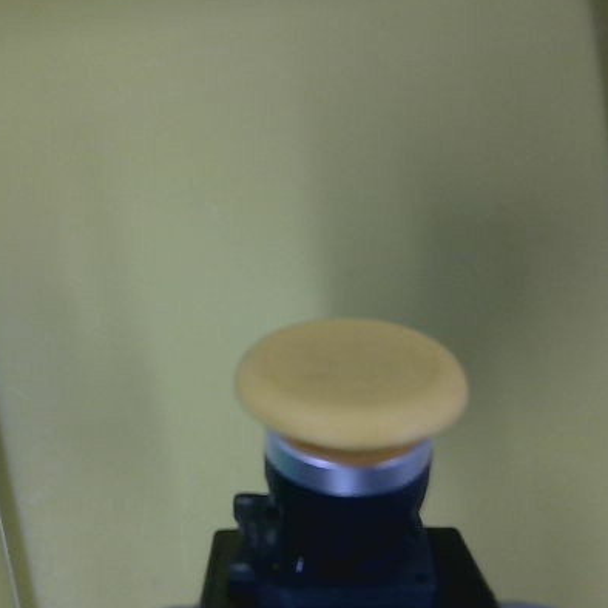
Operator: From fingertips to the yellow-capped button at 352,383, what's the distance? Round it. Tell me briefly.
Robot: The distance from the fingertips to the yellow-capped button at 352,383 is 5 cm.
